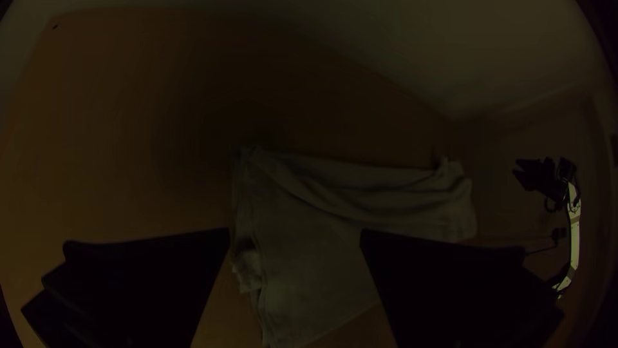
- distance from camera to the spot at [183, 73]: 18 cm
- the spot at [459, 173] camera depth: 48 cm
- the spot at [302, 135] depth: 25 cm
- distance between the spot at [337, 178] and the spot at [459, 173]: 46 cm
- the spot at [462, 55] depth estimate: 37 cm
